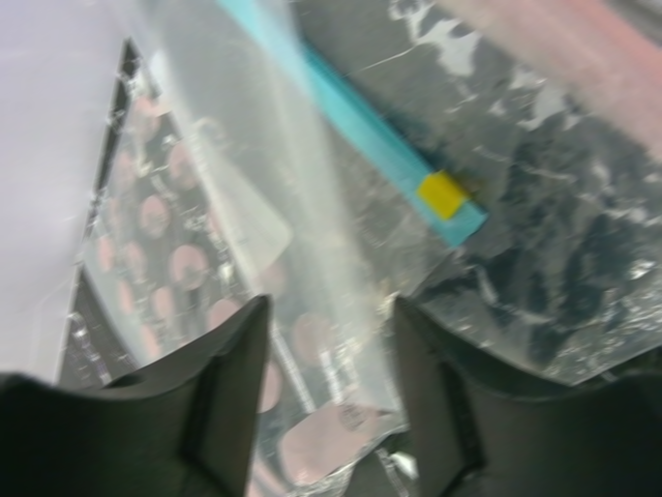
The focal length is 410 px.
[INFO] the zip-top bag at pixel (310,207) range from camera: 181 mm
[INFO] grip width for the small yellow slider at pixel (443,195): 10 mm
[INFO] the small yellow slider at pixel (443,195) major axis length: 15 mm
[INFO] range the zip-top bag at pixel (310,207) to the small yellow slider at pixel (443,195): 67 mm
